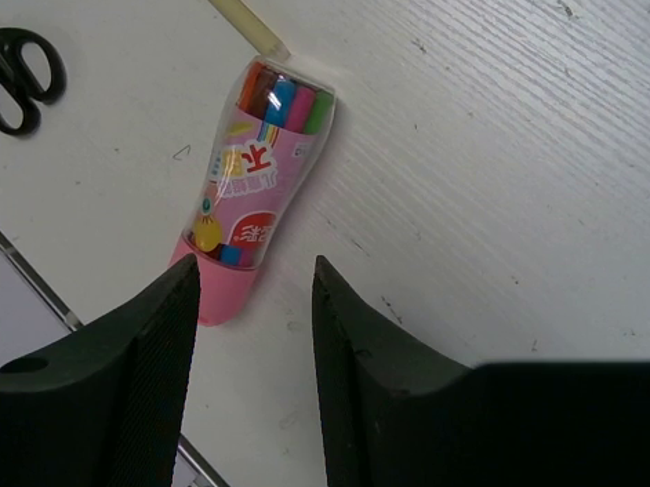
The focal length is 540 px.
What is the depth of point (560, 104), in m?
0.230
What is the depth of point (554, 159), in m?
0.233
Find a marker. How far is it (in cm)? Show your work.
Location: (282, 95)
Edge pixels: (272, 123), (287, 78)
Span in the image = √((287 - 272)² + (123 - 78)²) = 47 px
Physical span ≈ 2.0 cm
Depth = focal length · physical span / span in the image = 540 · 2.0 / 47 = 23.0 cm
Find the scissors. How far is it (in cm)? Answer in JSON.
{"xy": [3, 66], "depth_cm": 33.5}
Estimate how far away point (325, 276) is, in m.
0.129
